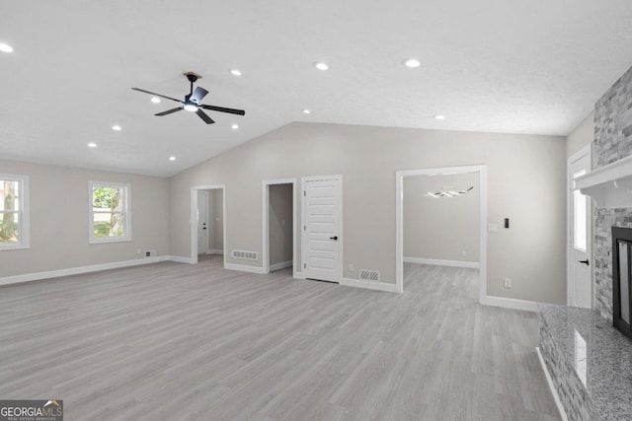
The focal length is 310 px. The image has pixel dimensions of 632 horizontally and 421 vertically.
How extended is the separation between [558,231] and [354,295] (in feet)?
10.2

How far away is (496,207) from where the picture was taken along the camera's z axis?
15.3 feet

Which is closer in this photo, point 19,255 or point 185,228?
point 19,255

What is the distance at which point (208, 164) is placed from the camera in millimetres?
8109

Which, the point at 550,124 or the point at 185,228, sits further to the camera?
the point at 185,228

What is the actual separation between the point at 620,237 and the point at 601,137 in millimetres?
1048

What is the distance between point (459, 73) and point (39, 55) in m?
4.39

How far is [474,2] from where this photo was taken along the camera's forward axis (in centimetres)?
185

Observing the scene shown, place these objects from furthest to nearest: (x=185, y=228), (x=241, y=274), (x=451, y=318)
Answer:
(x=185, y=228) > (x=241, y=274) > (x=451, y=318)

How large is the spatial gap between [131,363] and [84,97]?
3.74 meters

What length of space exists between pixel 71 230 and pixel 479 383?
8450mm

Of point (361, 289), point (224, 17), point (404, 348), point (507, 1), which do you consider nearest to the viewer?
point (507, 1)

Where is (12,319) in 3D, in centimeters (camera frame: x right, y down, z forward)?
(-405, 146, 415)

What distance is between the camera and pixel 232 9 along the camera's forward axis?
2482 mm

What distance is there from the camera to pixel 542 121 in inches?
147

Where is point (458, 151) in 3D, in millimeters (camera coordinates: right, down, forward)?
(2279, -946, 4961)

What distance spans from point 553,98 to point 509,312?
2.95m

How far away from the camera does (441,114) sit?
4215 millimetres

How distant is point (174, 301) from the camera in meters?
4.98

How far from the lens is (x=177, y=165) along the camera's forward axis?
8.19 meters

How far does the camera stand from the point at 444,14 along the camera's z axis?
6.66ft

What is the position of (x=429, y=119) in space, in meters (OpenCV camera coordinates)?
(1.66, -1.34, 4.57)

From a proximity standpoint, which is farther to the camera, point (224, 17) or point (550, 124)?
point (550, 124)
